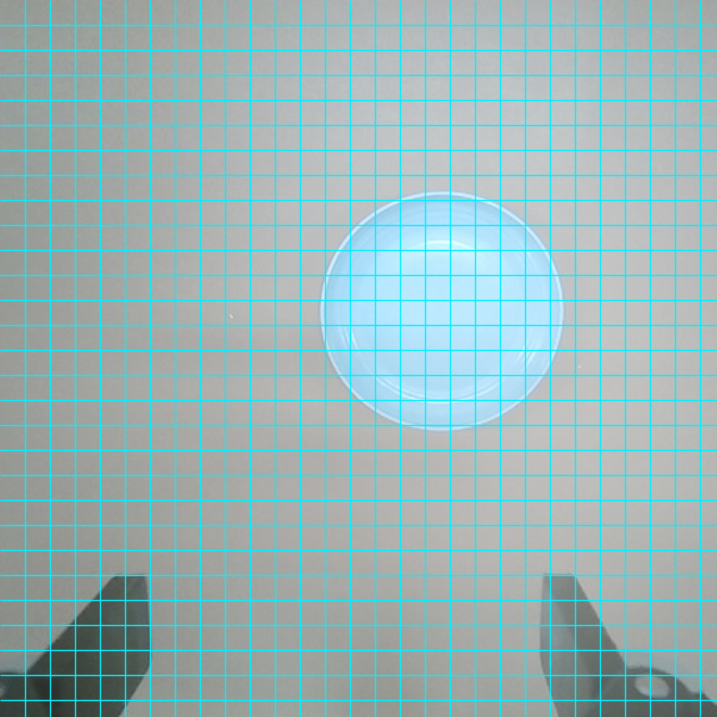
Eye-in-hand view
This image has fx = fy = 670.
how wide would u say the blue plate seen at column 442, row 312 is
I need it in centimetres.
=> 20 cm
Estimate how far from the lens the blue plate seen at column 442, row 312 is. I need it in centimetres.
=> 56 cm
